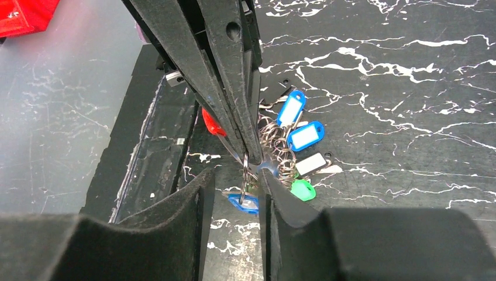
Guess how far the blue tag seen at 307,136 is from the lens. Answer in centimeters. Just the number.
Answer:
26.8
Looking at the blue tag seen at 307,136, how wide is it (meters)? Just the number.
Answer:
0.021
